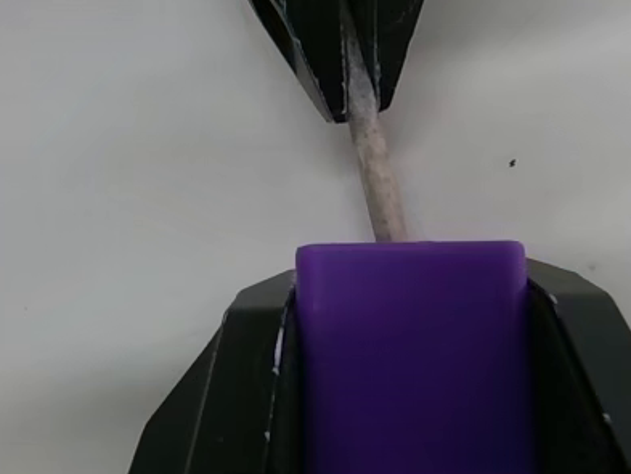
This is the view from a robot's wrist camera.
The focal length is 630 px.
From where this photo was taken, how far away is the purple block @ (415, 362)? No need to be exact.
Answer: Around 8cm.
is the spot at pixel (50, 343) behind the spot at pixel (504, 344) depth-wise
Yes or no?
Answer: Yes.
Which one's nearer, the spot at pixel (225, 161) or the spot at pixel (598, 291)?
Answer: The spot at pixel (598, 291) is nearer the lens.
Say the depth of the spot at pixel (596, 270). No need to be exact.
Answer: Estimated at 10cm.
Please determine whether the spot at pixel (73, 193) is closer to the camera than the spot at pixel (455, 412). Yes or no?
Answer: No.
